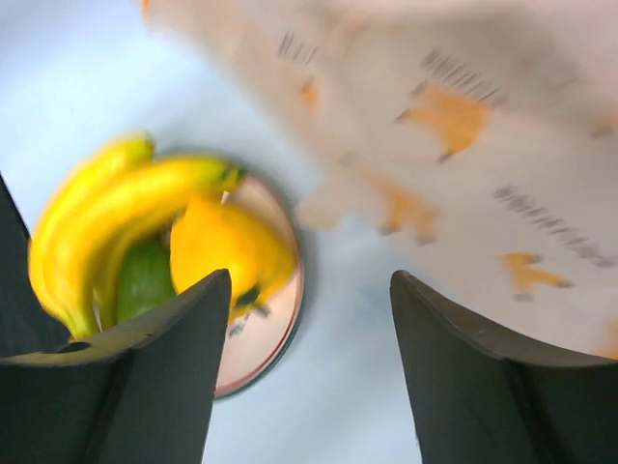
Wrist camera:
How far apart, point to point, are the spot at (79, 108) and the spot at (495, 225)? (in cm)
37.8
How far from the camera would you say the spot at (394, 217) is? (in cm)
29.0
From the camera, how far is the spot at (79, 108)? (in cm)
35.1
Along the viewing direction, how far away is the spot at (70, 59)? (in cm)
35.6
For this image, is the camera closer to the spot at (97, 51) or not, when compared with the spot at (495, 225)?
No
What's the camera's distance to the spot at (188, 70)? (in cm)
33.2
